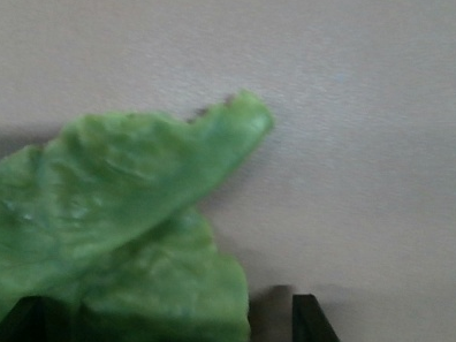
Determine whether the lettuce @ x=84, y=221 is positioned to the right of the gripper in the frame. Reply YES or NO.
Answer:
NO
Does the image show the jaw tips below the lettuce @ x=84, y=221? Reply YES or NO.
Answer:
YES
